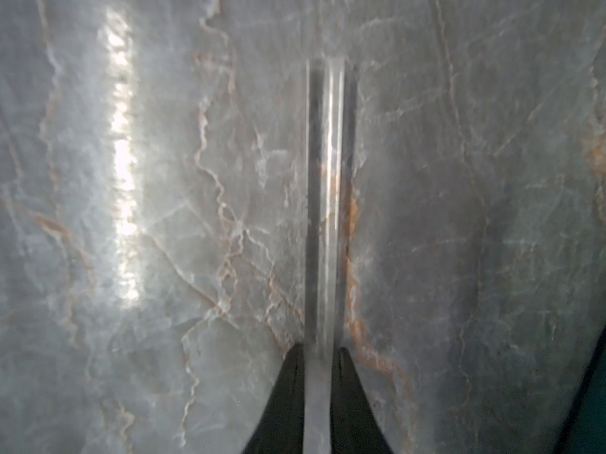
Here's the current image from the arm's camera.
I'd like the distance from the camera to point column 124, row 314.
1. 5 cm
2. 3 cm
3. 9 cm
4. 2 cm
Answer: 3
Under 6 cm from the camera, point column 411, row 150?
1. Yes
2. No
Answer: 2
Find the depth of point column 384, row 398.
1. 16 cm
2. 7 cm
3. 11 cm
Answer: 3
